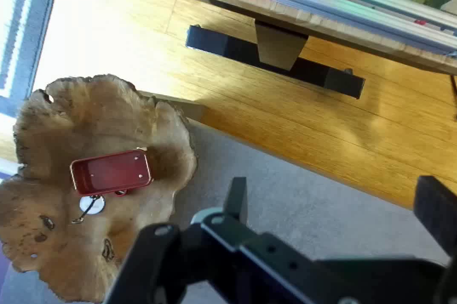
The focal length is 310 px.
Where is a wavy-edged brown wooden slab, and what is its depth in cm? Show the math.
Position in the image: (141, 208)
Edges: (35, 271), (136, 89)
Apparent size = √((136 − 35)² + (271 − 89)²) = 208 px
True size ≈ 25.6 cm
Depth = focal length × true size ÷ apparent size = 310 × 25.6 ÷ 208 = 38.2 cm
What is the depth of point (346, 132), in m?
1.196
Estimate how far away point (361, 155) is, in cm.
120.7
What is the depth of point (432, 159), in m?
1.209
